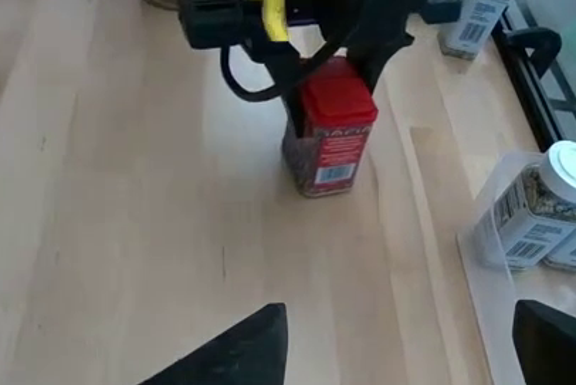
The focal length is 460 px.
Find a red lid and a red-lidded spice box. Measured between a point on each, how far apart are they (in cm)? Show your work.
Red lid: at (336, 100), depth ≈ 30.6 cm
Red-lidded spice box: at (321, 156), depth ≈ 32.0 cm
Difference in the image plane ≈ 3.6 cm
Depth difference = 32.0 − 30.6 = 1.4 cm
Total distance = √(difference in the image plane² + depth difference²) = √(3.6² + 1.4²) = 3.9 cm
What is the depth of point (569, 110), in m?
2.084
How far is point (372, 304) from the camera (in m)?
0.333
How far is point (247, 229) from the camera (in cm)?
33.6
